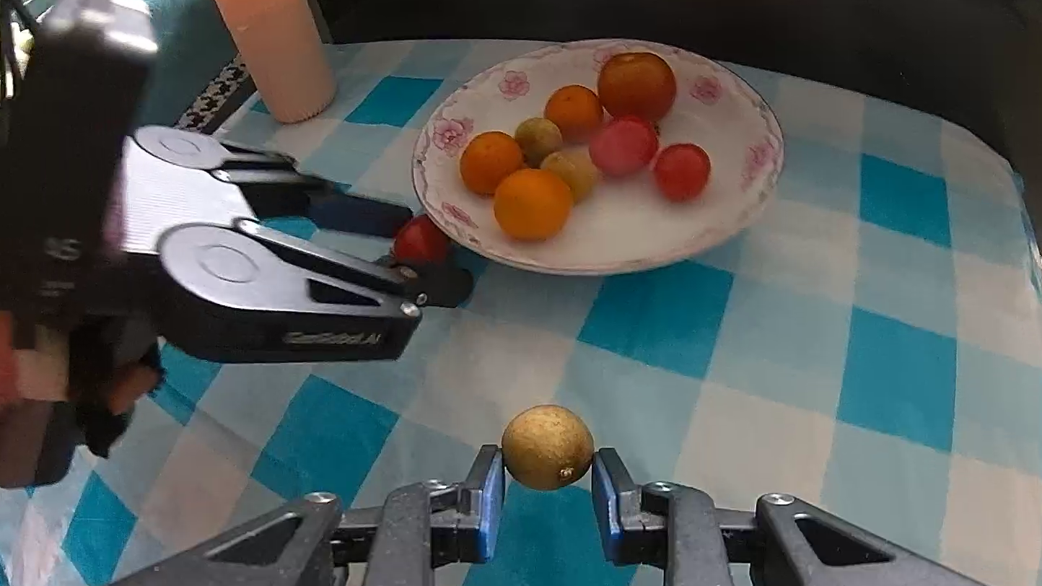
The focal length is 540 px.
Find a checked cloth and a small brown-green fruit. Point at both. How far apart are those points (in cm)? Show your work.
Checked cloth: at (760, 355), depth ≈ 20.7 cm
Small brown-green fruit: at (547, 447), depth ≈ 13.3 cm
Gap across the image ≈ 8.9 cm
Depth gap = 20.7 - 13.3 = 7.4 cm
Distance = sqrt(gap across the image^2 + depth gap^2) = sqrt(8.9^2 + 7.4^2) = 11.6 cm
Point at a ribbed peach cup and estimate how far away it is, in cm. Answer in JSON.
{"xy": [262, 1], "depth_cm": 26.0}
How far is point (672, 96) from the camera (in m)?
0.255
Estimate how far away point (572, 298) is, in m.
0.236
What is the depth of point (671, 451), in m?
0.193
